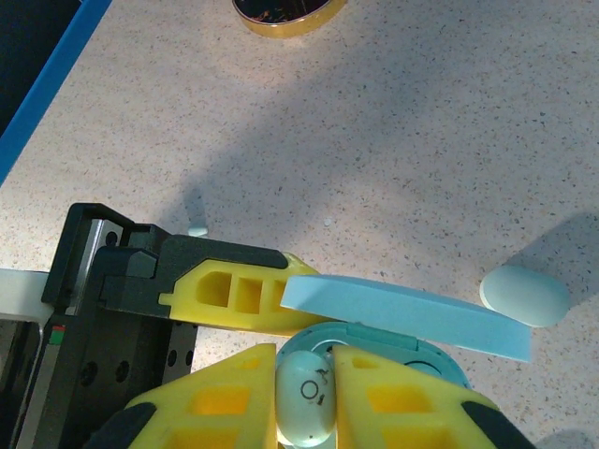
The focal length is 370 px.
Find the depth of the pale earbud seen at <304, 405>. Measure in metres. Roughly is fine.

0.08 m

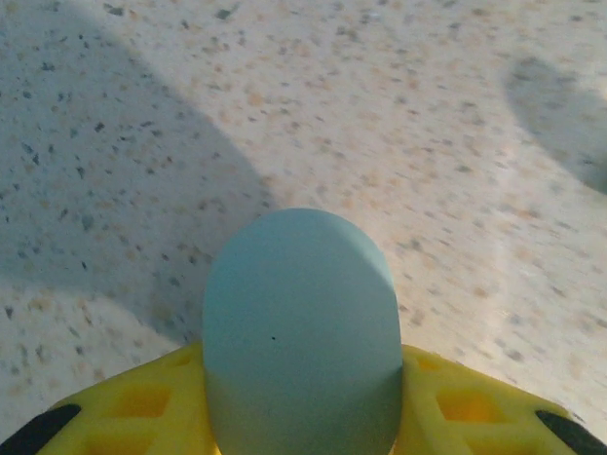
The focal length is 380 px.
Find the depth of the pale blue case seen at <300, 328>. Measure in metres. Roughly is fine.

0.07 m

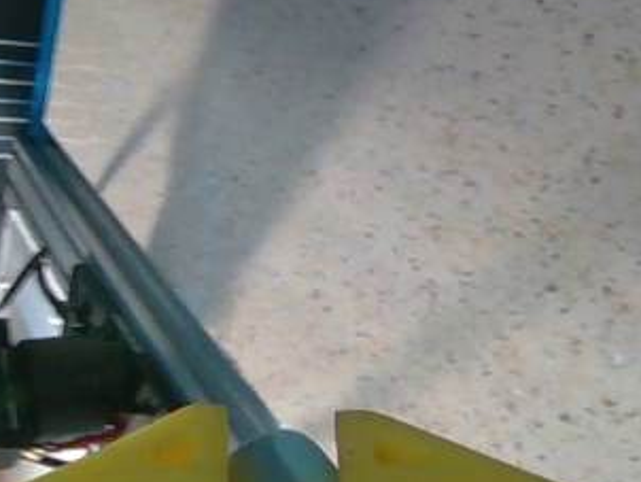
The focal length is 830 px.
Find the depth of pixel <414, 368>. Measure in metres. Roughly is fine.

0.32 m

